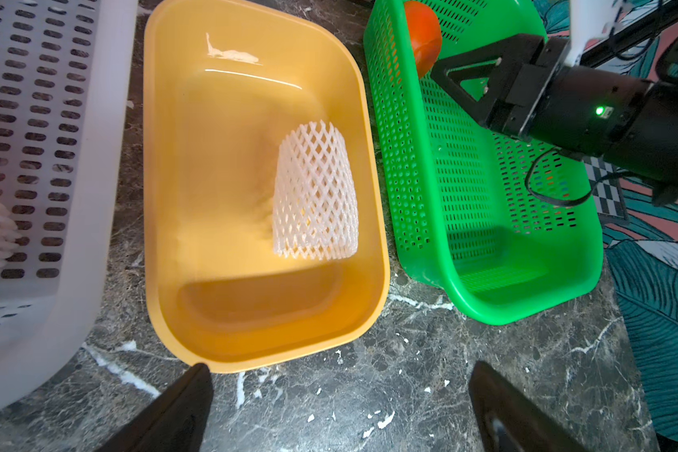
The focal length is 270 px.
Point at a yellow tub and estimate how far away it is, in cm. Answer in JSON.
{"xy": [249, 72], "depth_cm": 25.8}
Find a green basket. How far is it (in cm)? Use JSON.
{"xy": [512, 254], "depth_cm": 37.4}
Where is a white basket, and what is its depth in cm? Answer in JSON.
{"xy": [44, 47], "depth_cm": 20.2}
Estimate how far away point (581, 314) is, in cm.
45.0
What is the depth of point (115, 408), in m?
0.181
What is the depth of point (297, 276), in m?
0.247
